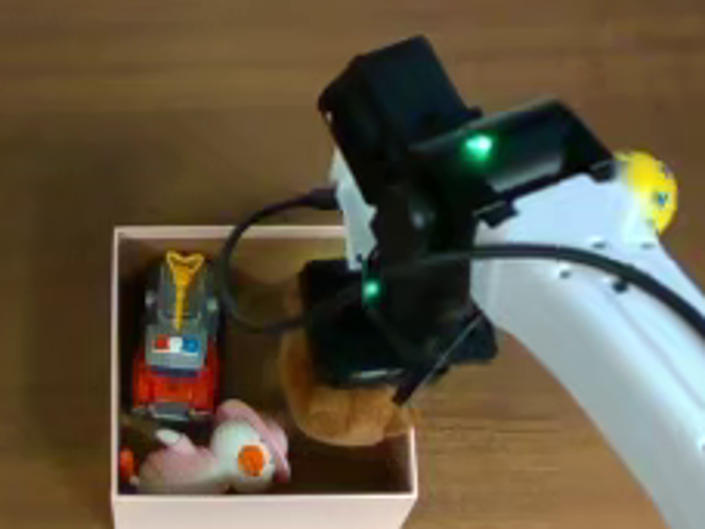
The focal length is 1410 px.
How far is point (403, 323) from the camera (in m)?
0.713
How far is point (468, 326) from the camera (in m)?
0.766
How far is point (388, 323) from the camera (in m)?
0.722
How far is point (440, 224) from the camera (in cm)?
59.6
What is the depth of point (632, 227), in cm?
55.7
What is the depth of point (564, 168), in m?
0.578
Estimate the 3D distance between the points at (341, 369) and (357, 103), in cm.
14.2
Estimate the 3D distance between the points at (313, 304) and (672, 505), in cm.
27.4
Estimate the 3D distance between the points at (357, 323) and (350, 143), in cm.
10.5
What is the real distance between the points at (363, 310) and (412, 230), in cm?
14.3
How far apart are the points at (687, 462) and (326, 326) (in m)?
0.281
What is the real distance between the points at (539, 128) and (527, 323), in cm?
8.5
